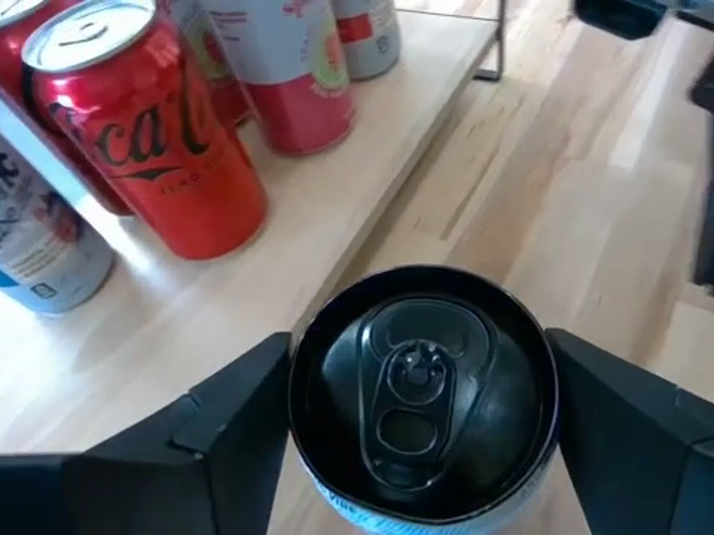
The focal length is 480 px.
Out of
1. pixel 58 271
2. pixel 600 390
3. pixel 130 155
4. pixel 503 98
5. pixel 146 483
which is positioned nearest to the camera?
pixel 146 483

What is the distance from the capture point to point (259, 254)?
274 millimetres

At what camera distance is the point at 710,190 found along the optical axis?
14.9cm

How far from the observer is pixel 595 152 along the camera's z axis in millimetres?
325

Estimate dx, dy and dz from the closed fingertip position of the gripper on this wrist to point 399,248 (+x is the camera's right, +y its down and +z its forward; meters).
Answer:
(0.014, -0.032, 0.205)

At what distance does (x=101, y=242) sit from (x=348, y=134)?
163 millimetres

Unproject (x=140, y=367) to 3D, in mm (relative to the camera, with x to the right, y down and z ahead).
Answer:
(-110, 51, 247)

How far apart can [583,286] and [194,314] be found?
0.712ft

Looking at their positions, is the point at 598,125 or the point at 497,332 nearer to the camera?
the point at 497,332

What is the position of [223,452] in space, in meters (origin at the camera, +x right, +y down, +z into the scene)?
(-0.018, 0.026, 0.067)

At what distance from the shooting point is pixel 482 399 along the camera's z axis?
89 millimetres

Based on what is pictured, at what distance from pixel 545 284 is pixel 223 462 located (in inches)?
9.66

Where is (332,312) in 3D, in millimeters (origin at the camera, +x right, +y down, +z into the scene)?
(-5, 10, 106)

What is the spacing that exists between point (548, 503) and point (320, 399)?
17.0cm

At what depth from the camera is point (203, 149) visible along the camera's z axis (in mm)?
223

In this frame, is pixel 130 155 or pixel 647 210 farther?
pixel 647 210

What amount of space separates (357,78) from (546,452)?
12.31 inches

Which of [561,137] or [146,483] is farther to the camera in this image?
[561,137]

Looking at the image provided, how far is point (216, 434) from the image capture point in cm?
6.4

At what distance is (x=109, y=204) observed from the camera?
294 mm

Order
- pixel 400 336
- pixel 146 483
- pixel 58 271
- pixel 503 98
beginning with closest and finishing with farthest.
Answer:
pixel 146 483
pixel 400 336
pixel 58 271
pixel 503 98

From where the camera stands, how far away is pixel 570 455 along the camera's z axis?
0.088 metres

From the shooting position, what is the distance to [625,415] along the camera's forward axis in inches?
2.80

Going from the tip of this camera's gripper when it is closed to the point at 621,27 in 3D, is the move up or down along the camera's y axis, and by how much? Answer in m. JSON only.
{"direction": "up", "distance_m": 0.115}

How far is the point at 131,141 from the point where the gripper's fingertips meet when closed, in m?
0.160

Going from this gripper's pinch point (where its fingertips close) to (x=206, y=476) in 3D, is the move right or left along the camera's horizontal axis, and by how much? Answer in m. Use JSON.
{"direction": "left", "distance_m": 0.033}

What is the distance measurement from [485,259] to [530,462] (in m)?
0.219
